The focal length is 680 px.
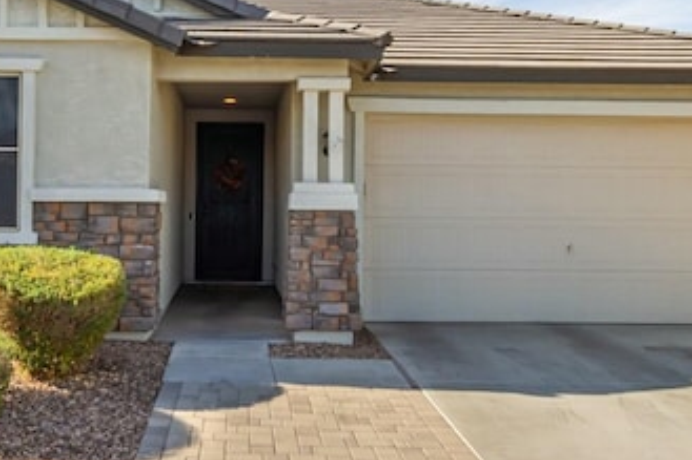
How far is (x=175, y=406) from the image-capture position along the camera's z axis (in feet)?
16.6

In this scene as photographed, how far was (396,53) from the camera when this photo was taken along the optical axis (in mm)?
8613

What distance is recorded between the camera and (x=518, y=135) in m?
8.85

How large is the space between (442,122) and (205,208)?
185 inches

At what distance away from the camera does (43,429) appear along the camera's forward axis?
173 inches

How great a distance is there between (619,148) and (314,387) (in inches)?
216

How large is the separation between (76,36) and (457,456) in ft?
18.0

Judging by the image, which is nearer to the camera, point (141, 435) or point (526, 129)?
point (141, 435)

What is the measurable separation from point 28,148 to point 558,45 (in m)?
6.76

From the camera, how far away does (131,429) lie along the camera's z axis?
179 inches

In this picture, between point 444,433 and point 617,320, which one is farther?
point 617,320

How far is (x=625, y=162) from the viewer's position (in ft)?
29.8

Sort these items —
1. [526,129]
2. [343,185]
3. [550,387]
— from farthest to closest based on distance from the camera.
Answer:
1. [526,129]
2. [343,185]
3. [550,387]

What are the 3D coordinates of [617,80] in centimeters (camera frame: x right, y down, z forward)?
(322, -182, 851)

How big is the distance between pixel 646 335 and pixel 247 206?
624cm

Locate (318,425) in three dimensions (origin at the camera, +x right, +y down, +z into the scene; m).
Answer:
(-0.21, 1.36, 4.88)

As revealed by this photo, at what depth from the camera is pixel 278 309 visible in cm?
901

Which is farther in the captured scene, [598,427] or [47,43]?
[47,43]

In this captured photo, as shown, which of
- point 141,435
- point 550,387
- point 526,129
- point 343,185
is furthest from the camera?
point 526,129

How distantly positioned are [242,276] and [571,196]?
5.42 metres

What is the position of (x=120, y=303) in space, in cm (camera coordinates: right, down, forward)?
(-197, 64, 581)

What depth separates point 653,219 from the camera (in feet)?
30.1

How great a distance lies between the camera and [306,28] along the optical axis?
745 centimetres
